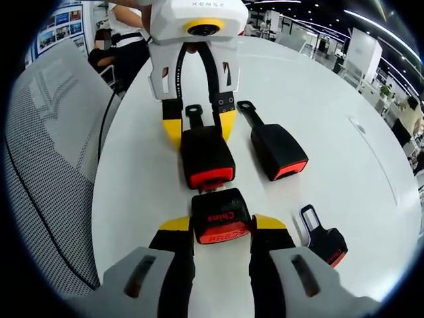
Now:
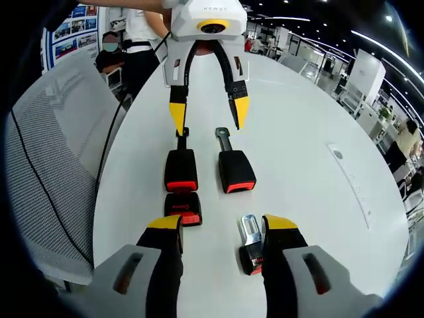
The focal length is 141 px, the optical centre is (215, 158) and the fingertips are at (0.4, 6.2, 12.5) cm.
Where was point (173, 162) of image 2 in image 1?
[192, 147]
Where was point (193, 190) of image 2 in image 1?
[228, 181]
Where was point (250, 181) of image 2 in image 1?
[300, 161]
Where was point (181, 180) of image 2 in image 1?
[211, 169]
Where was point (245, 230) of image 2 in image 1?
[306, 226]
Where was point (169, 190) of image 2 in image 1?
[194, 185]
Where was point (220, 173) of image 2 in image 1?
[259, 155]
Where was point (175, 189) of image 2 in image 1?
[203, 182]
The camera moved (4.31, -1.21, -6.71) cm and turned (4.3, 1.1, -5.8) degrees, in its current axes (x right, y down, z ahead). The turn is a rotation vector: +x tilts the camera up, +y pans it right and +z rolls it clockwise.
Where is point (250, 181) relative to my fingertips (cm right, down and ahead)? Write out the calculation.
Same point in image 1: (300, 161)
Lens distortion: too large to triangulate
Depth ≈ 21.3 cm
Right of the camera = (x − centre x) × depth / focal length = (250 − 215) × 21.3 / 141 = 5.3 cm
Down from the camera = (y − centre y) × depth / focal length = (181 − 158) × 21.3 / 141 = 3.5 cm
Offset = (right, down, depth) − fingertips = (5.3, 3.5, 21.3) − (0.4, 6.2, 12.5) = (4.9, -2.7, 8.8) cm
Is that point where the fingertips would close? no
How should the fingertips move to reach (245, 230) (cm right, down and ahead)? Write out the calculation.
Same point in image 1: (306, 226)
Lens distortion: too large to triangulate
Depth ≈ 18.5 cm
Right of the camera ≈ 4.4 cm
Down from the camera ≈ 10.7 cm
Offset = (right, down, depth) − fingertips = (4.4, 10.7, 18.5) − (0.4, 6.2, 12.5) = (4.0, 4.5, 6.0) cm
Is that point where the fingertips would close? no
